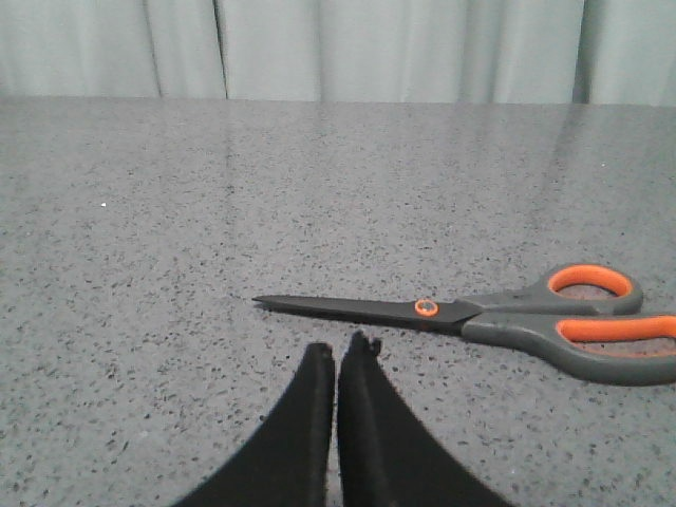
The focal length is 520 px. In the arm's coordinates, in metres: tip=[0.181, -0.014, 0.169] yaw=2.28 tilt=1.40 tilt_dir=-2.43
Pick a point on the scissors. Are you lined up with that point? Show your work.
Scissors: pixel (496, 314)
Going straight down, the gripper lands: below the picture
Error right in the picture ≈ 0.075 m
Error up in the picture ≈ 0.101 m
Picture right, in the arm's axes = (cos(yaw), sin(yaw)) = (cos(2.28), sin(2.28)) = (-0.651, 0.759)
Picture up, in the arm's axes = (-sin(yaw), cos(yaw)) = (-0.759, -0.651)
Move = error right × picture right + error up × picture up = 0.075 × (-0.651, 0.759) + 0.101 × (-0.759, -0.651) = (-0.125, -0.009) m
New position = tip + move = (0.181, -0.014) + (-0.125, -0.009) = (0.056, -0.023) m
Length of the move = √((-0.125)² + (-0.009)²) = 0.125 m
Lined up (within 0.02 m)? 0.125 ≥ 0.02, so no
